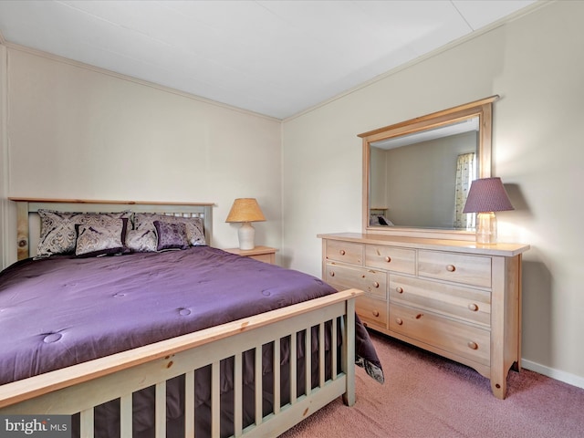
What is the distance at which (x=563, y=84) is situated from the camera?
1.70 m

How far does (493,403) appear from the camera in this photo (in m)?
1.52

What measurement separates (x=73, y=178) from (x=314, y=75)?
98.9 inches

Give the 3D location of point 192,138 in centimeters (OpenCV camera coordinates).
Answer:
(-119, -96, 320)

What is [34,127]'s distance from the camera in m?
2.34

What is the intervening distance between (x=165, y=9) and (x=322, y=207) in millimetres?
2377

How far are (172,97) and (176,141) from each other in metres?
0.50

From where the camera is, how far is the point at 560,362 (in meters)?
1.72

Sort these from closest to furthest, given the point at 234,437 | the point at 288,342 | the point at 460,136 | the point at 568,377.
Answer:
the point at 234,437
the point at 288,342
the point at 568,377
the point at 460,136

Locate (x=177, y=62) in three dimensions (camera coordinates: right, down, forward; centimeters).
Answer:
(-106, -145, 250)

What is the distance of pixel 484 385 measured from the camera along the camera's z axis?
5.49 ft

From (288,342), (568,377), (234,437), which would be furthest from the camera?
(568,377)

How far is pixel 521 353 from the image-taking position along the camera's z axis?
1877 mm

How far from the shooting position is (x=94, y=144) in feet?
8.51

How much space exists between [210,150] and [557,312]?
3.49 m

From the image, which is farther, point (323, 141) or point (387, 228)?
point (323, 141)

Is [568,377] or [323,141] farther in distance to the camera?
[323,141]

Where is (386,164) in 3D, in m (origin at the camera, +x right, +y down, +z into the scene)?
(0.95, -0.54, 2.70)

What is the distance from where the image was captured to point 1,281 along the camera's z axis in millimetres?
1534

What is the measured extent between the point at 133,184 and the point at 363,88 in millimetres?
2631

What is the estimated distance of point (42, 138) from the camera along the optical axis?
237cm

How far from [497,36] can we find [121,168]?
3.42 meters

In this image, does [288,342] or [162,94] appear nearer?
[288,342]
